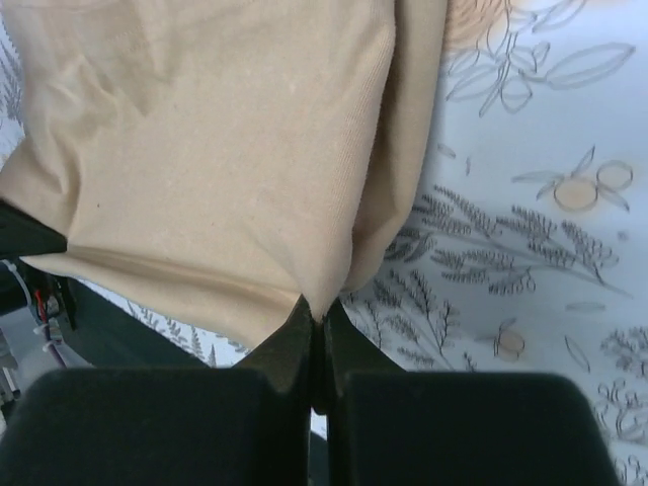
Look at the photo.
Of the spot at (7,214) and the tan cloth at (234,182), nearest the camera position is the tan cloth at (234,182).
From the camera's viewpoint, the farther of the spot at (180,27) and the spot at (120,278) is the spot at (120,278).
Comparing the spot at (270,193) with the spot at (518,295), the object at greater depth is the spot at (270,193).
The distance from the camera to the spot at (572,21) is 0.11 m.
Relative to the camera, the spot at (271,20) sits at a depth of 0.16 m.
